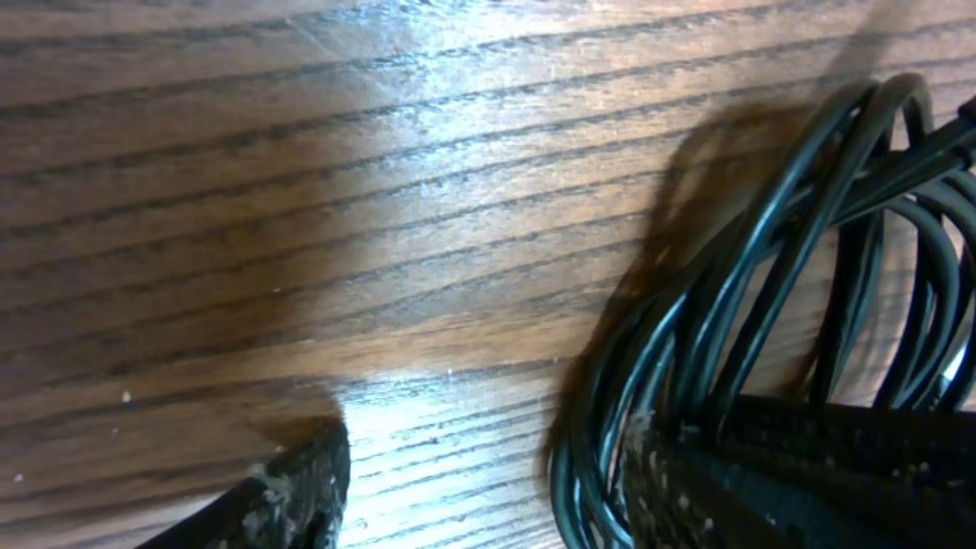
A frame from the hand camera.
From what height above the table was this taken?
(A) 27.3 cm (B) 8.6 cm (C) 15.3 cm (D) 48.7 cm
(B) 8.6 cm

